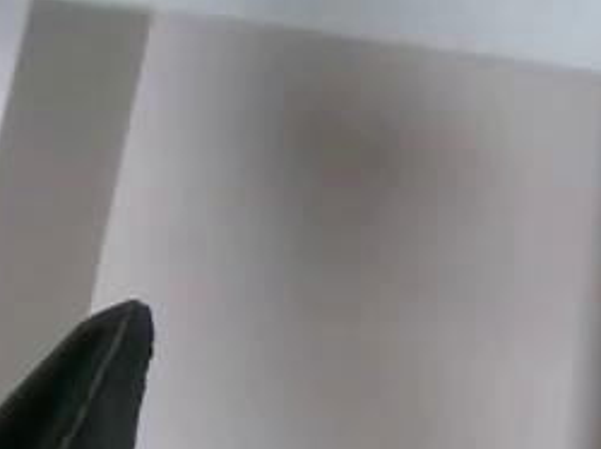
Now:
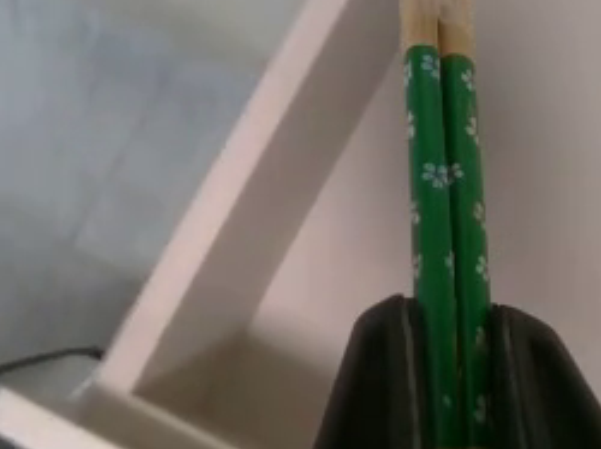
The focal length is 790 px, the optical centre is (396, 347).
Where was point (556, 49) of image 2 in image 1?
[272, 153]
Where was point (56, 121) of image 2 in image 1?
out of view
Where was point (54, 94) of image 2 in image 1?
out of view
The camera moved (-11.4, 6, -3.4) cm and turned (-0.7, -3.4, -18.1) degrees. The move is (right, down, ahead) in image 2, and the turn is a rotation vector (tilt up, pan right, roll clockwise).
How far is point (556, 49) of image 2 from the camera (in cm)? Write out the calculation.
In image 1: (272, 153)
Lens distortion: small
With the camera's turn undone = (272, 153) rotated by (0.7, 3.4, 18.1) degrees = (386, 122)
Disparity in x = 386 − 556 = -170 px
Pixels from centre = 386 − 396 = -10 px
Depth = (focal length × move right − pixels from centre × move ahead) / disparity = (790 × (-11.4) − (-10) × (-3.4)) / (-170) = (-9006 − 34) / (-170) = -9040 / (-170) = 53.2 cm
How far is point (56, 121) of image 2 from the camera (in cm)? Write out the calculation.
In image 1: out of view, so can't triangulate
Depth by eye ≈ 95.4 cm
